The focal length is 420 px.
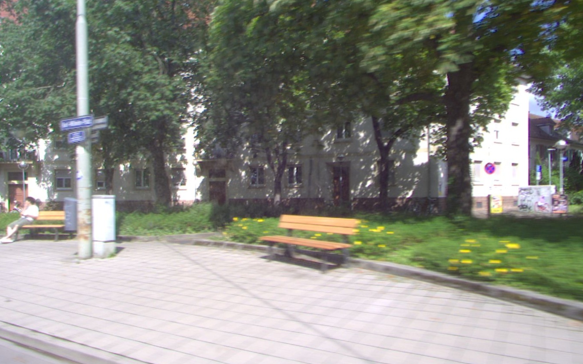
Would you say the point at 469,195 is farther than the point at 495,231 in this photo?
Yes

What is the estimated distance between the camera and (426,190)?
27329mm

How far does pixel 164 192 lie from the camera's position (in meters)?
17.8

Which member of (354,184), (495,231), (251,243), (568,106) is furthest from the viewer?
(568,106)

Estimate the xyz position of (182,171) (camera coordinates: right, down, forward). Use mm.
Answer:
(-8630, -838, 33500)

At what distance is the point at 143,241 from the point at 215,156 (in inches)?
866

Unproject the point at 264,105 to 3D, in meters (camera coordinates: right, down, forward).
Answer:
(-0.71, -1.91, 11.08)

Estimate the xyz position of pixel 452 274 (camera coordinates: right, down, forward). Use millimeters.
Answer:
(2293, 1276, 6052)

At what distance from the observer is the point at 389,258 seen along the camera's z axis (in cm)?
715

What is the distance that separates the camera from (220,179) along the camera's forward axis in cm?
3294

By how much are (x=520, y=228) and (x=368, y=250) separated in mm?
2896

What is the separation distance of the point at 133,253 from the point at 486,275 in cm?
765

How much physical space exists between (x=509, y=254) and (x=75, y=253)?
29.9 ft

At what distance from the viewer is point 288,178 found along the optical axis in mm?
31870

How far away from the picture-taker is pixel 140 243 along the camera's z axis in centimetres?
1146

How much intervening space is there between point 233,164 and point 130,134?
47.5 feet

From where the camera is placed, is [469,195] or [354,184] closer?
[469,195]

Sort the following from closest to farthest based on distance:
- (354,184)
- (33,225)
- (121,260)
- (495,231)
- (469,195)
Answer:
(495,231) → (121,260) → (469,195) → (33,225) → (354,184)

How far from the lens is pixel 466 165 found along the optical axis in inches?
440

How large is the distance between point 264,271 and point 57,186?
102ft

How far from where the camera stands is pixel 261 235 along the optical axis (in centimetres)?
954

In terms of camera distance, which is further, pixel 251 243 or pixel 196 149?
pixel 196 149

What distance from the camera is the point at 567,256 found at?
16.8 ft
